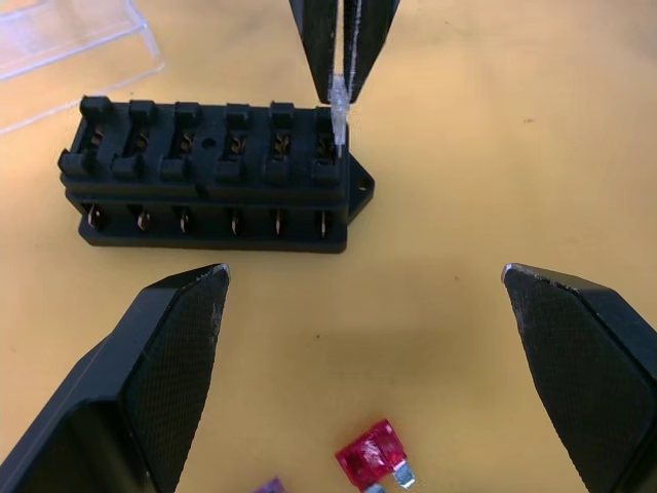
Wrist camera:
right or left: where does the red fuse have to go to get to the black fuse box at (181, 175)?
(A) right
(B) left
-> (B) left
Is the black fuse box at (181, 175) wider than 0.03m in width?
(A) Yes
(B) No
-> (A) Yes
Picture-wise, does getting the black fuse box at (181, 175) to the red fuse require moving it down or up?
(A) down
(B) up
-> (A) down
